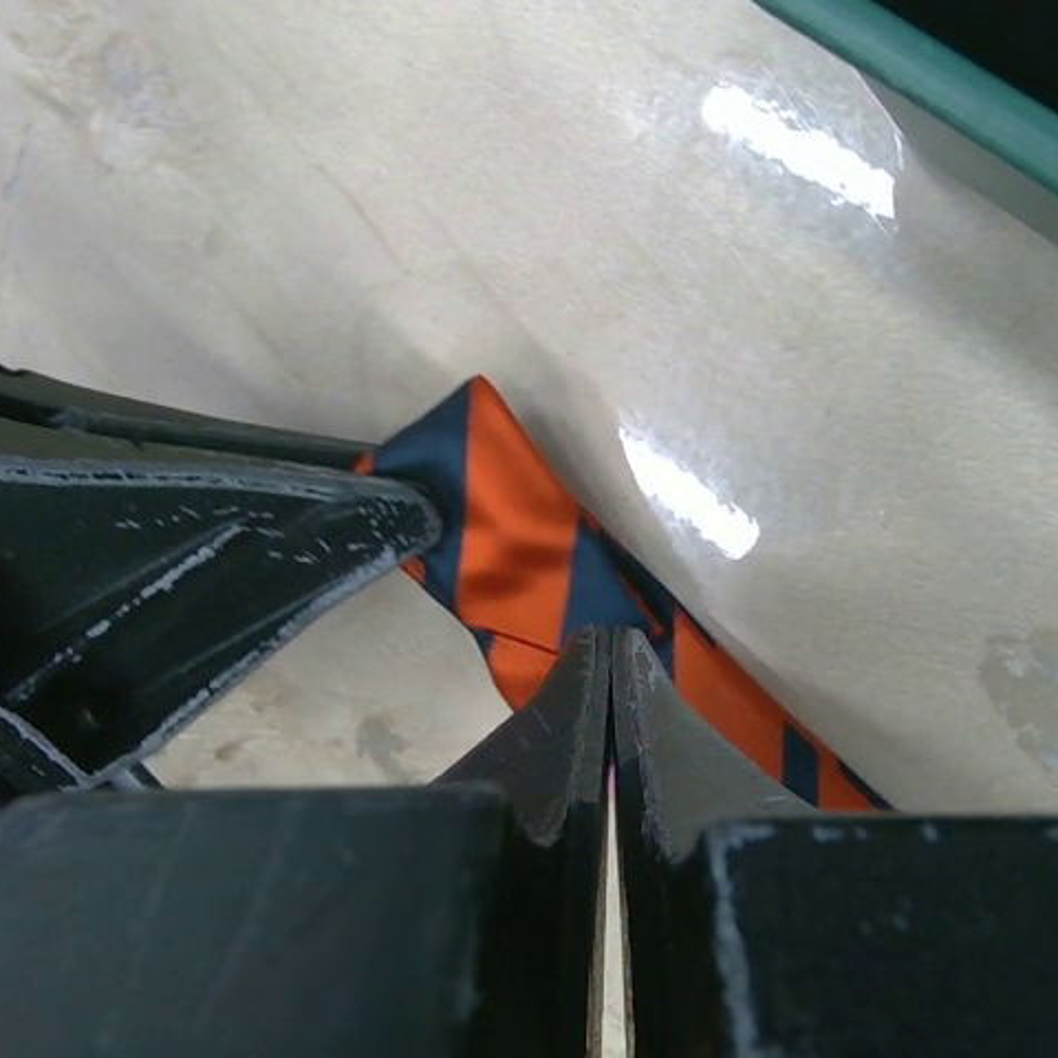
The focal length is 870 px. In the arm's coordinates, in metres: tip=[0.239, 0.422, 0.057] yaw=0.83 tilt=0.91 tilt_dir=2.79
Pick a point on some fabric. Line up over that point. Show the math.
Fabric: at (525, 567)
Where the gripper would land: (695, 616)
Error right in the image ≈ -0.026 m
Error up in the image ≈ 0.011 m
Image right, in the arm's axes = (cos(yaw), sin(yaw)) = (cos(0.83), sin(0.83)) = (0.675, 0.738)
Image up, in the arm's axes = (-sin(yaw), cos(yaw)) = (-0.738, 0.675)
Move = error right × image right + error up × image up = -0.026 × (0.675, 0.738) + 0.011 × (-0.738, 0.675) = (-0.026, -0.012) m
Target = tip + move = (0.239, 0.422) + (-0.026, -0.012) = (0.213, 0.410) m
Distance to move = √((-0.026)² + (-0.012)²) = 0.029 m
Lined up before moving (within 0.02 m)? 0.029 ≥ 0.02, so no
